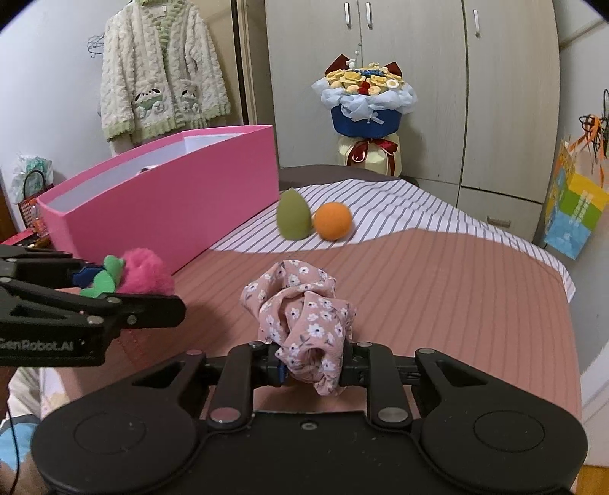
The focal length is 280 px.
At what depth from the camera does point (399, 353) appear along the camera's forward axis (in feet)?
0.59

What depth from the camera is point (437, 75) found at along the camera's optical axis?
26.78 inches

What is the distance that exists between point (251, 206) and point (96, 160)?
58.19 inches

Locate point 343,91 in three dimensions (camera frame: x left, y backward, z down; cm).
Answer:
(-9.2, -61.1, -44.8)

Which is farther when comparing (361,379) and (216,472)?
(361,379)

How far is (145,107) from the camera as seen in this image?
0.80m

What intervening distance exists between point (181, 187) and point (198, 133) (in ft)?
0.75

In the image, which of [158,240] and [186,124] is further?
[186,124]

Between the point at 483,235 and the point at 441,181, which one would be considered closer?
the point at 483,235

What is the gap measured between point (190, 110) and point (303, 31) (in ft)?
1.81

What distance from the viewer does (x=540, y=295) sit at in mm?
215

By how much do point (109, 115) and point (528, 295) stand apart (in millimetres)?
1200

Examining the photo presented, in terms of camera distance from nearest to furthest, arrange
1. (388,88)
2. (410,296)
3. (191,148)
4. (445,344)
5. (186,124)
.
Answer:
(445,344)
(410,296)
(191,148)
(388,88)
(186,124)

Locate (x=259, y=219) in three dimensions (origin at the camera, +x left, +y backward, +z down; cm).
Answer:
(6.1, -35.4, -6.3)

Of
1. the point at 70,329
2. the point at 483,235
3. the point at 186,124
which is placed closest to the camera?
the point at 70,329

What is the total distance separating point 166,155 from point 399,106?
21.93 inches

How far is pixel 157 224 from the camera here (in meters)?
0.23

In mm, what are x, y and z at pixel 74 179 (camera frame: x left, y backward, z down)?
(324, -281, -125)

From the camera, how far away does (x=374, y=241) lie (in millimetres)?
298

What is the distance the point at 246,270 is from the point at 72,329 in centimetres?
19.4

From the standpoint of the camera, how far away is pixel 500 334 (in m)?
0.18

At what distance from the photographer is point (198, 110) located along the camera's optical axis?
998 mm

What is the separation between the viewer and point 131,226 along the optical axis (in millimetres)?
211
